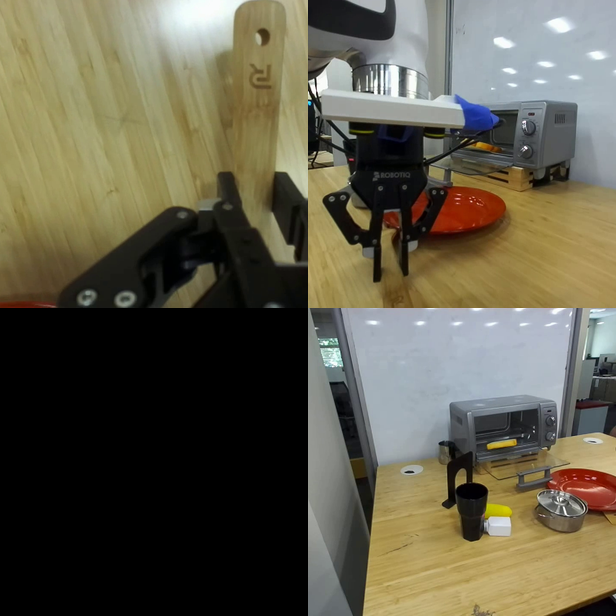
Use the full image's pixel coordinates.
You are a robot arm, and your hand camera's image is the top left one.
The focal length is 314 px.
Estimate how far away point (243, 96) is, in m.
0.14
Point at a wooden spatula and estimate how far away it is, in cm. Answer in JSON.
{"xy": [259, 94], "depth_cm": 14.2}
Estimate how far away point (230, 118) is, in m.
0.20
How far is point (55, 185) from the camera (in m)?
0.19
